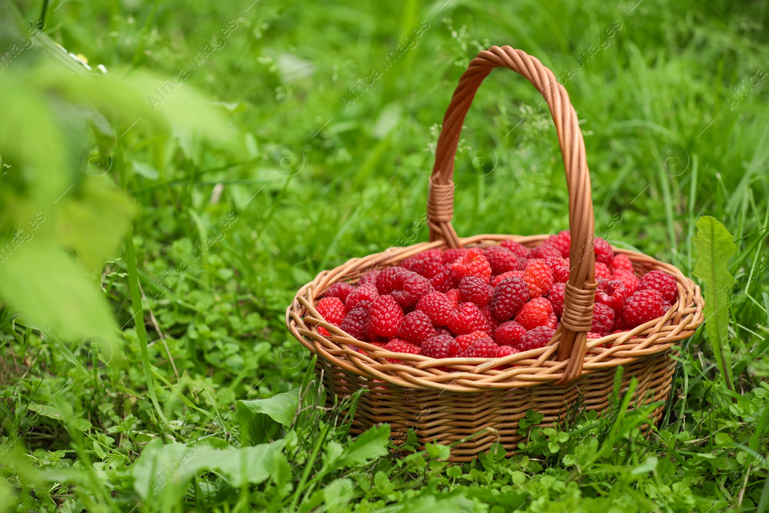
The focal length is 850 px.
The real-world width of the ripe red raspberry at column 642, row 307 is close to 16 mm.
The estimated length of the pile of raspberries at column 488, row 298 is 194 mm.
The actual length of the green leaf at column 715, row 288 is close to 91 mm.
Based on the photo, the length of the basket handle at column 573, row 179 is estimated at 158 mm.
